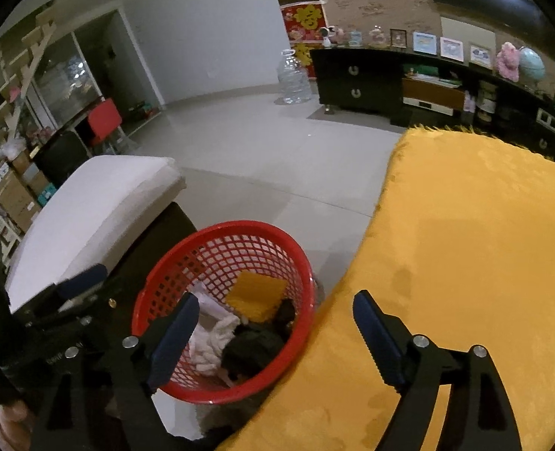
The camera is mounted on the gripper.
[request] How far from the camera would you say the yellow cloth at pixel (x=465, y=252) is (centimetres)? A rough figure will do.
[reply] About 18 cm
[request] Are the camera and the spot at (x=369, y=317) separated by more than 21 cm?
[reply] No
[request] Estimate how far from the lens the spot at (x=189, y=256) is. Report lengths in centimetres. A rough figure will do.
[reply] About 29 cm
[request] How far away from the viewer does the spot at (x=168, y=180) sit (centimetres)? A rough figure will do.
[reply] About 44 cm
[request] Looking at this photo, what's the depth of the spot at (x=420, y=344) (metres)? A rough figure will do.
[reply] About 0.06 m
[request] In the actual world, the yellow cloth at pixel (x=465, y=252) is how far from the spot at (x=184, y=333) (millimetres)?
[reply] About 262 mm
